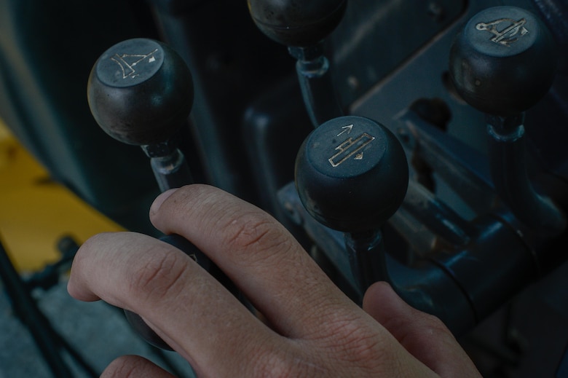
is the round rubber knob at (351, 174) over 10 centimetres wide
A) Yes
B) No
B
Determine the distance from the round rubber knob at (351, 174) to the symbol decal on knob at (506, 31).
A) 8 centimetres
B) 15 centimetres
A
How big is the symbol decal on knob at (506, 31) along its longest side?
A) 4 centimetres
B) 2 centimetres
B
